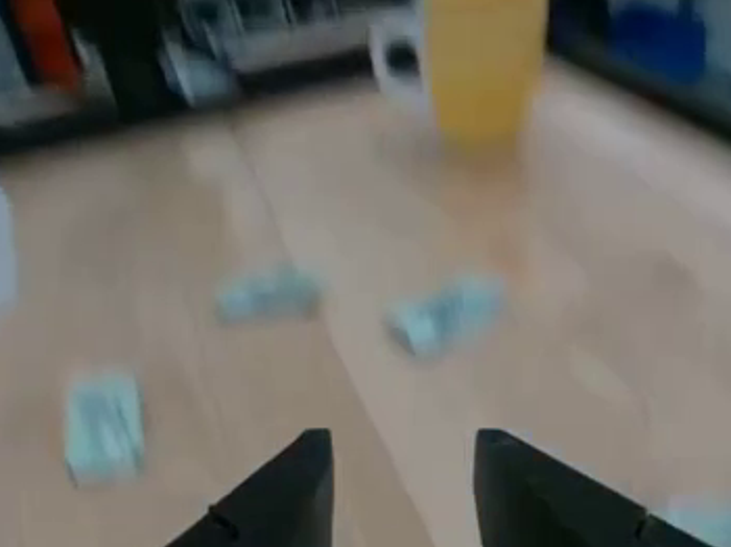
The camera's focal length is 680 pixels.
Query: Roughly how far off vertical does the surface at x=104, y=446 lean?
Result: 86 degrees
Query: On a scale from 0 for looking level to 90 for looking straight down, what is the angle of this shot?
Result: 34 degrees
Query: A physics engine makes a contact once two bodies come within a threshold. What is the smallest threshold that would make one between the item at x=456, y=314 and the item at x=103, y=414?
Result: 12.2cm
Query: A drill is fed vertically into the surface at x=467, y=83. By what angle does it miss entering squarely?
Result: 82 degrees
